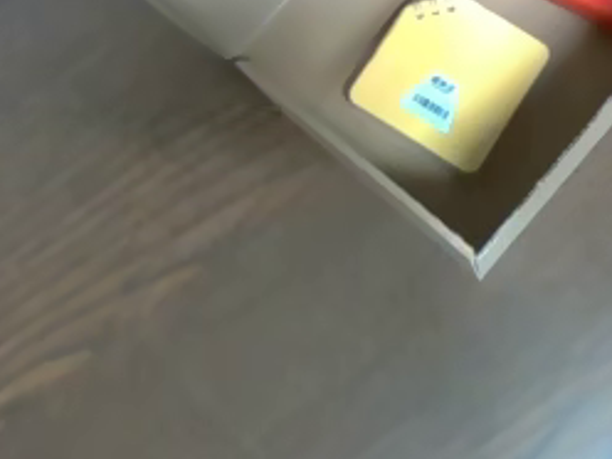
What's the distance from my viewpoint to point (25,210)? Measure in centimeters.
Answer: 47.6 cm
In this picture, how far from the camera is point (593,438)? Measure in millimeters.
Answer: 384 mm
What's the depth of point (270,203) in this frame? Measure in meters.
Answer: 0.443 m
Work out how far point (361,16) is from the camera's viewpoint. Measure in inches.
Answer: 16.1 in
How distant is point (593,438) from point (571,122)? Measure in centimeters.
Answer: 16.3 cm
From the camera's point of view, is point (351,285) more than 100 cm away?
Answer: no
